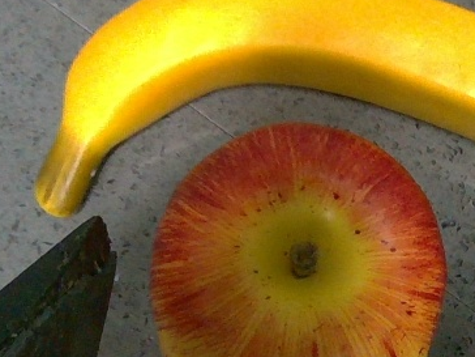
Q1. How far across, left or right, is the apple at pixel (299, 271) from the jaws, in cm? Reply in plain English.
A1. Roughly 0.3 cm left for the apple at pixel (299, 271).

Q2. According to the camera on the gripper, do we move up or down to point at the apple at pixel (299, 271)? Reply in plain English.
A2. Move down in the image.

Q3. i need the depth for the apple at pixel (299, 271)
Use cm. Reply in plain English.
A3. Roughly 10.6 cm from the viewpoint.

